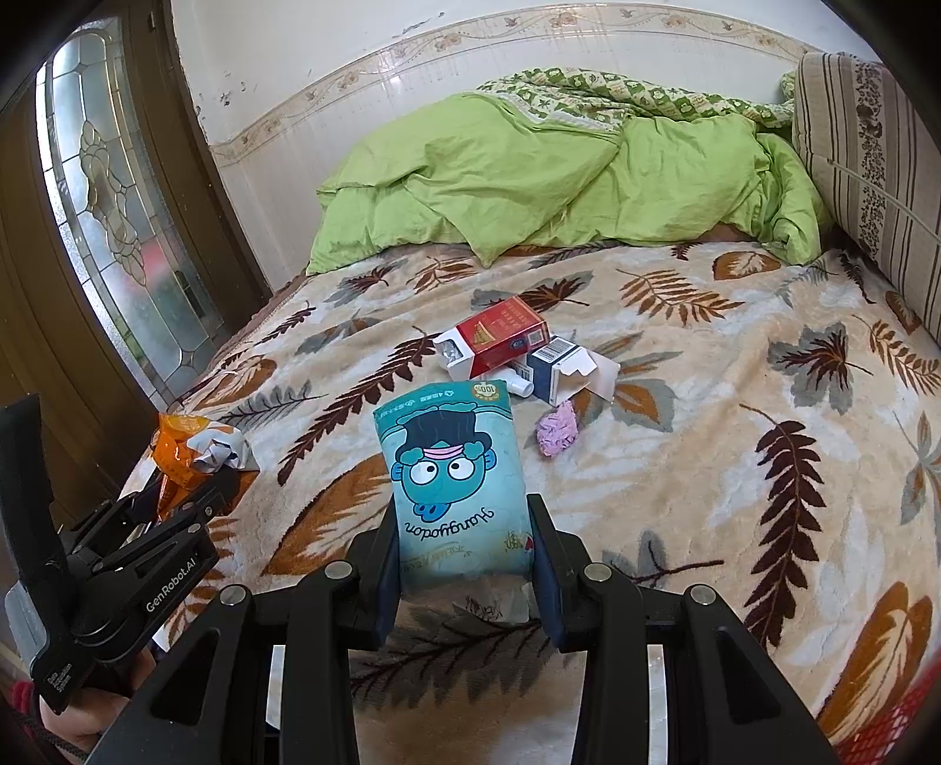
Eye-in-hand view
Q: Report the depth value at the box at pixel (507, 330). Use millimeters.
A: 290 millimeters
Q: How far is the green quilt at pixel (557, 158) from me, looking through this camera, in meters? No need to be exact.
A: 0.49 meters
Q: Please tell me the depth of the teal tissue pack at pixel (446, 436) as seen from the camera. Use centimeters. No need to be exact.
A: 11 centimeters
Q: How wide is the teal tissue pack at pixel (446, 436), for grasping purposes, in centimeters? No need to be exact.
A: 4 centimeters
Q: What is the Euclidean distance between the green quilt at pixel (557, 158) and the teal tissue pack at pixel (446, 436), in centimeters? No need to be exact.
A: 59 centimeters
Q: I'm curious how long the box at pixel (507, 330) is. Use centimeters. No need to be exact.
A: 9 centimeters
